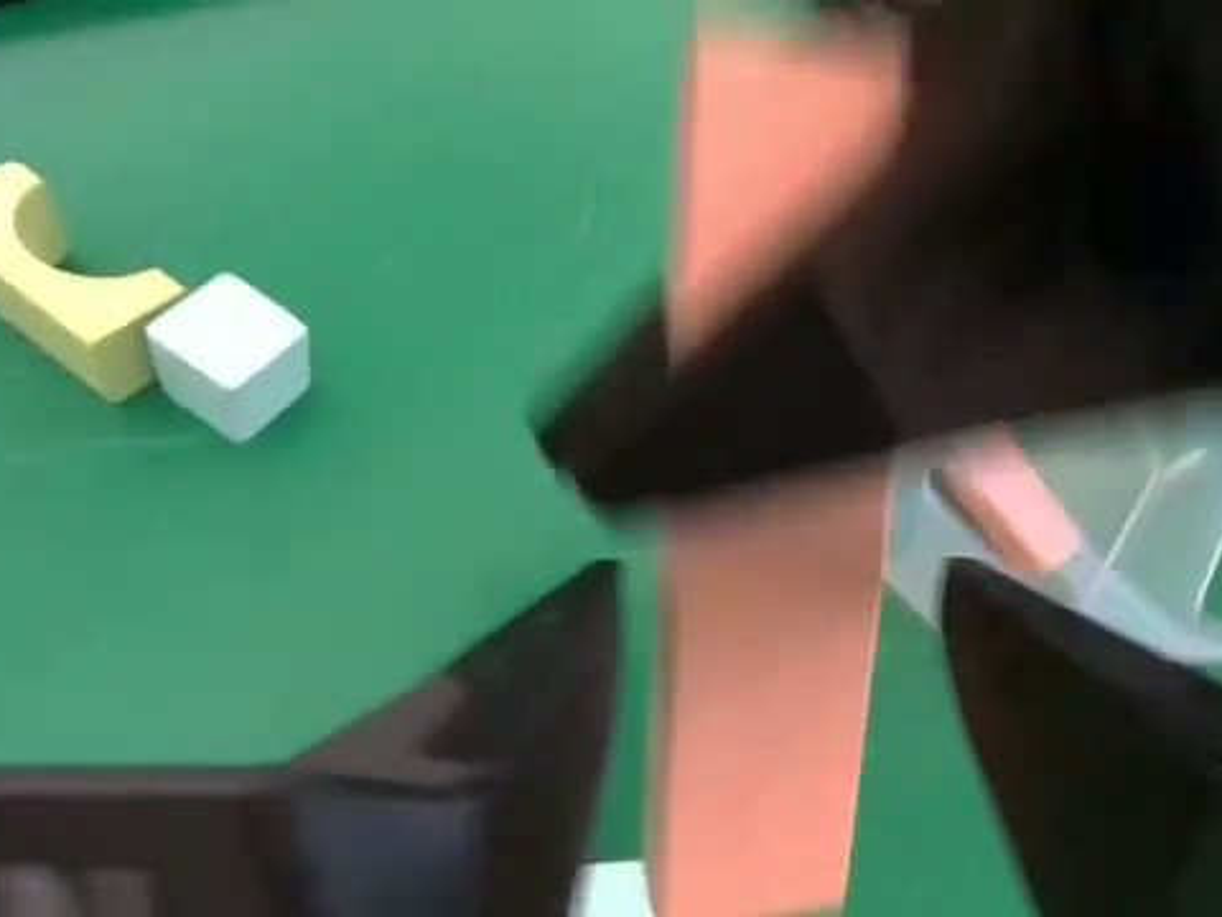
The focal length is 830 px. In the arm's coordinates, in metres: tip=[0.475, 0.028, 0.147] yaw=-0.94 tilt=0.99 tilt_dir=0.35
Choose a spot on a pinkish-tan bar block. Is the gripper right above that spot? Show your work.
Pinkish-tan bar block: at (759, 689)
Going straight down, the gripper lands at: (768, 621)
Gap right in the image ≈ 0.002 m
Gap up in the image ≈ -0.007 m
Image right, in the arm's axes = (cos(yaw), sin(yaw)) = (cos(-0.94), sin(-0.94)) = (0.590, -0.808)
Image up, in the arm's axes = (-sin(yaw), cos(yaw)) = (0.808, 0.590)
Move = gap right * image right + gap up * image up = 0.002 * (0.590, -0.808) + (-0.007) * (0.808, 0.590) = (-0.004, -0.006) m
Goal = tip + move = (0.475, 0.028) + (-0.004, -0.006) = (0.471, 0.022) m
Length of the move = sqrt((-0.004)^2 + (-0.006)^2) = 0.007 m
Lined up (within 0.02 m)? 0.007 < 0.02, so yes
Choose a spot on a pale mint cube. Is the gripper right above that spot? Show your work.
Pale mint cube: at (227, 357)
Going straight down, the gripper lands at: (768, 621)
Gap right in the image ≈ -0.101 m
Gap up in the image ≈ 0.100 m
Image right, in the arm's axes = (cos(yaw), sin(yaw)) = (cos(-0.94), sin(-0.94)) = (0.590, -0.808)
Image up, in the arm's axes = (-sin(yaw), cos(yaw)) = (0.808, 0.590)
Move = gap right * image right + gap up * image up = -0.101 * (0.590, -0.808) + 0.100 * (0.808, 0.590) = (0.021, 0.141) m
Goal = tip + move = (0.475, 0.028) + (0.021, 0.141) = (0.496, 0.169) m
Length of the move = sqrt(0.021^2 + 0.141^2) = 0.143 m
Lined up (within 0.02 m)? 0.143 >= 0.02, so no
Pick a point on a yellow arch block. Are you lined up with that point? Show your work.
Yellow arch block: at (36, 268)
Going straight down, the gripper lands at: (768, 621)
Gap right in the image ≈ -0.151 m
Gap up in the image ≈ 0.115 m
Image right, in the arm's axes = (cos(yaw), sin(yaw)) = (cos(-0.94), sin(-0.94)) = (0.590, -0.808)
Image up, in the arm's axes = (-sin(yaw), cos(yaw)) = (0.808, 0.590)
Move = gap right * image right + gap up * image up = -0.151 * (0.590, -0.808) + 0.115 * (0.808, 0.590) = (0.004, 0.190) m
Goal = tip + move = (0.475, 0.028) + (0.004, 0.190) = (0.479, 0.218) m
Length of the move = sqrt(0.004^2 + 0.190^2) = 0.190 m
Lined up (within 0.02 m)? 0.190 >= 0.02, so no
